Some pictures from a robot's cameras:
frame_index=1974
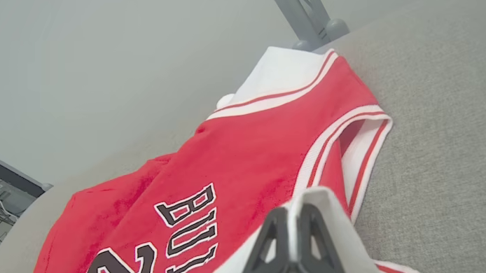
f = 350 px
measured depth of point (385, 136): 22.1 cm
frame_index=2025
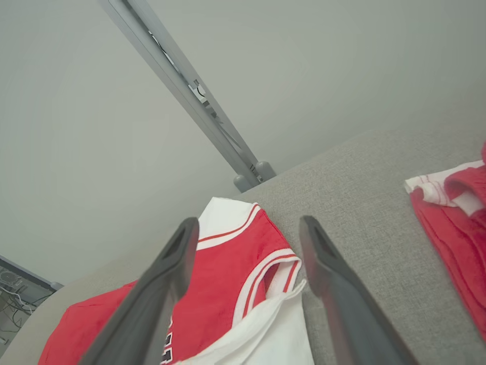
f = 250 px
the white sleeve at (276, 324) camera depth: 18.4 cm
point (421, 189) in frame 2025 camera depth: 20.2 cm
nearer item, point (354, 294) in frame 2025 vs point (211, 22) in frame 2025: Point (354, 294) in frame 2025
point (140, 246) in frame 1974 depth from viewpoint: 29.9 cm
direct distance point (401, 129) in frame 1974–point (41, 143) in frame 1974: 97.2 cm
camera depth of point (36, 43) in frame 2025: 49.0 cm
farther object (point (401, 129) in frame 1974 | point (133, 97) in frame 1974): Point (133, 97) in frame 1974
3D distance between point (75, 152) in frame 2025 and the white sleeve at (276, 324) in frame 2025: 67.2 cm
